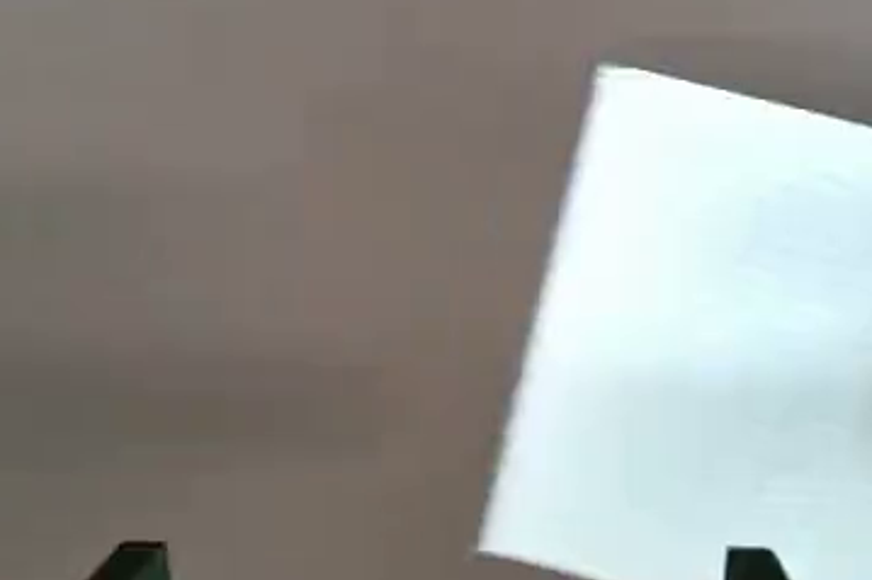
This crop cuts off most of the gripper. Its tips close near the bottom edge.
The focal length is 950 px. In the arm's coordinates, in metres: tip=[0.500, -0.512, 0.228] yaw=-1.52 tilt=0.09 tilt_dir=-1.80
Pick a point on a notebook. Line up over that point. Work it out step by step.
Notebook: pixel (865, 348)
Spot straight below the gripper: (445, 295)
Offset right in the image ≈ 0.171 m
Offset up in the image ≈ -0.023 m
Image right, in the arm's axes = (cos(yaw), sin(yaw)) = (cos(-1.52), sin(-1.52)) = (0.051, -0.999)
Image up, in the arm's axes = (-sin(yaw), cos(yaw)) = (0.999, 0.051)
Move = offset right * image right + offset up * image up = 0.171 * (0.051, -0.999) + (-0.023) * (0.999, 0.051) = (-0.014, -0.172) m
New position = tip + move = (0.500, -0.512) + (-0.014, -0.172) = (0.486, -0.684) m
Distance to move = sqrt((-0.014)^2 + (-0.172)^2) = 0.173 m
Lined up before moving (within 0.02 m)? 0.173 >= 0.02, so no
